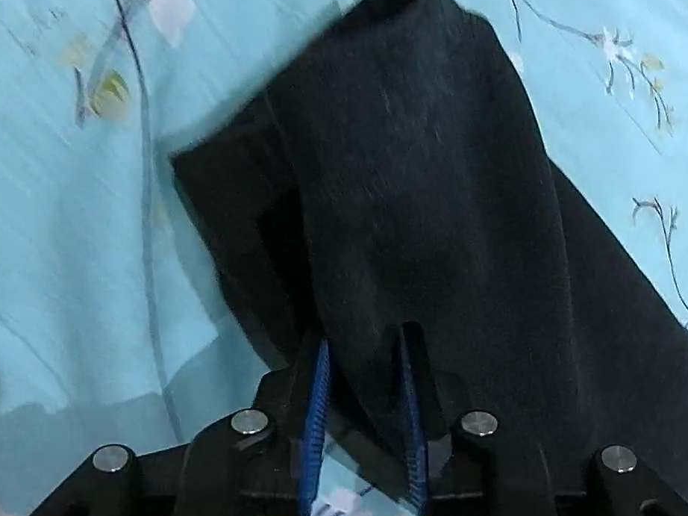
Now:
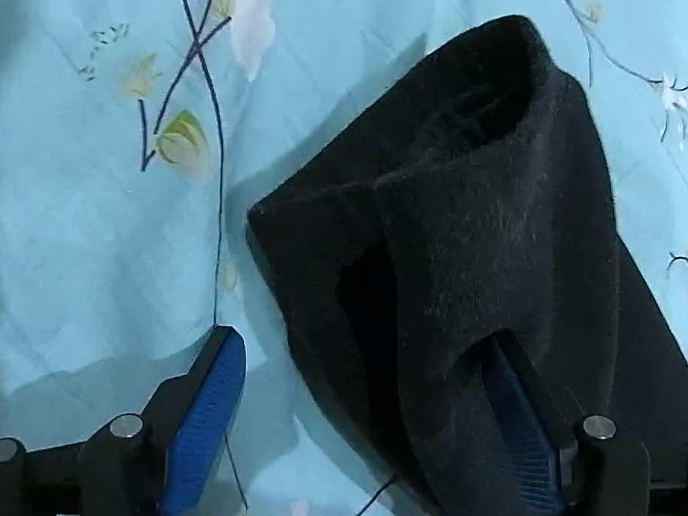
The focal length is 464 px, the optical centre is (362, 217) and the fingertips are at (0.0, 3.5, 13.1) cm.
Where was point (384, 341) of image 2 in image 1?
[303, 265]
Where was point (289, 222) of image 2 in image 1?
[207, 162]
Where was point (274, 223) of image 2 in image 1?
[194, 163]
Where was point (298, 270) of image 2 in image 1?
[220, 208]
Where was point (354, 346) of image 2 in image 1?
[274, 272]
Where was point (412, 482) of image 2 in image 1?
[363, 431]
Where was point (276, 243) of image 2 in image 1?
[197, 182]
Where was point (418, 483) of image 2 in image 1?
[367, 429]
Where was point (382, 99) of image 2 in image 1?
[296, 59]
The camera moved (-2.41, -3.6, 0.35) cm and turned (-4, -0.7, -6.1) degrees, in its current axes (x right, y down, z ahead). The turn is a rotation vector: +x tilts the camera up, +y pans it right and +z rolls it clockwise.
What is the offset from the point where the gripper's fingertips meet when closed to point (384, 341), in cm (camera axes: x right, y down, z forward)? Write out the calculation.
Same point in image 1: (303, 265)
Lens distortion: small
Without the rotation = (303, 265) rotated by (4, 0.7, 6.1) degrees = (306, 226)
Disparity in y = 226 - 341 = -115 px
Pixels from centre = 226 - 217 = 9 px
Depth = (focal length × move down - pixels from centre × move ahead) / disparity = (464 × (-3.6) - 9 × 0.35) / (-115) = (-1670.4 - 3.15) / (-115) = -1673.55 / (-115) = 14.6 cm
Right of the camera = (x - centre x) × depth / focal length = (384 - 362) × 14.6 / 464 = 0.7 cm
Down from the camera = (y - centre y) × depth / focal length = (341 - 217) × 14.6 / 464 = 3.9 cm
Offset = (right, down, depth) - fingertips = (0.7, 3.9, 14.6) - (0.0, 3.5, 13.1) = (0.7, 0.4, 1.5) cm
Between the fingers? maybe
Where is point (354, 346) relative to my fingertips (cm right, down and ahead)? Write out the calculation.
Same point in image 1: (274, 272)
Lens distortion: small
Without the rotation = (274, 272) rotated by (4, 0.7, 6.1) degrees = (277, 230)
Disparity in y = 230 - 346 = -116 px
Pixels from centre = 230 - 217 = 13 px
Depth = (focal length × move down - pixels from centre × move ahead) / disparity = (464 × (-3.6) - 13 × 0.35) / (-116) = (-1670.4 - 4.55) / (-116) = -1674.95 / (-116) = 14.4 cm
Right of the camera = (x - centre x) × depth / focal length = (354 - 362) × 14.4 / 464 = -0.2 cm
Down from the camera = (y - centre y) × depth / focal length = (346 - 217) × 14.4 / 464 = 4.0 cm
Offset = (right, down, depth) - fingertips = (-0.2, 4.0, 14.4) - (0.0, 3.5, 13.1) = (-0.2, 0.5, 1.3) cm
Between the fingers? maybe
